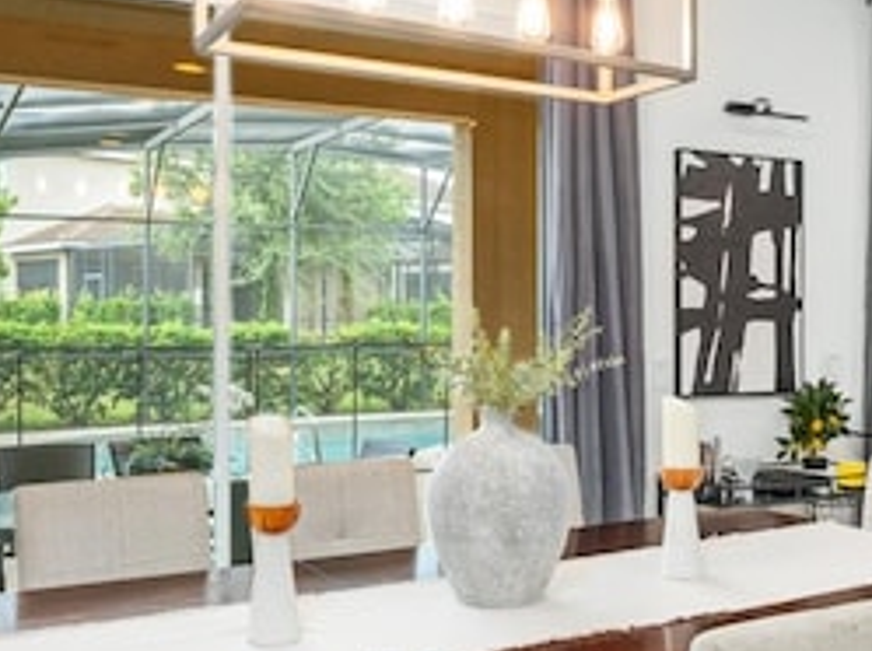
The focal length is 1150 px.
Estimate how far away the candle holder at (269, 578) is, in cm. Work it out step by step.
Edge pixels: (271, 495), (273, 648)
Actual size ≈ 25.1 cm
Size in the image = √((273 − 271)² + (648 − 495)²) = 153 px
Distance from the camera = focal length × actual size / size in the image = 1150 × 25.1 / 153 = 188.7 cm
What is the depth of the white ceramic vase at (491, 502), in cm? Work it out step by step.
Edge pixels: (500, 416), (500, 610)
Actual size ≈ 35.1 cm
Size in the image = 610 − 416 = 194 px
Distance from the camera = focal length × actual size / size in the image = 1150 × 35.1 / 194 = 208.1 cm
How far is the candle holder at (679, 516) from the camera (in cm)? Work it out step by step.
Edge pixels: (681, 467), (681, 580)
Actual size ≈ 23.2 cm
Size in the image = 580 − 467 = 113 px
Distance from the camera = focal length × actual size / size in the image = 1150 × 23.2 / 113 = 236.1 cm
